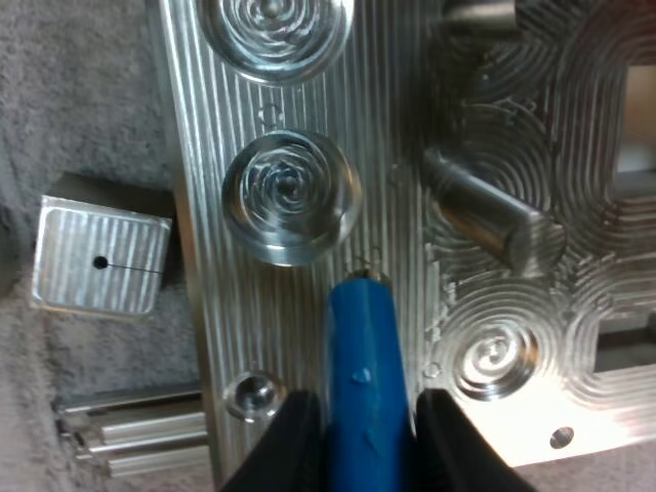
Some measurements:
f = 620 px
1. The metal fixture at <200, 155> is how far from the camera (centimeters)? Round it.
about 17 centimeters
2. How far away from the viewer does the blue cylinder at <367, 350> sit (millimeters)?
about 119 millimeters
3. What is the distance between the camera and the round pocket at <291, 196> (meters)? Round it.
about 0.19 meters
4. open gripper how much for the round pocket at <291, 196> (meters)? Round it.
about 0.04 meters
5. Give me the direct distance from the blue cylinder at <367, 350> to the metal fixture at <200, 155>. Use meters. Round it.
about 0.08 meters
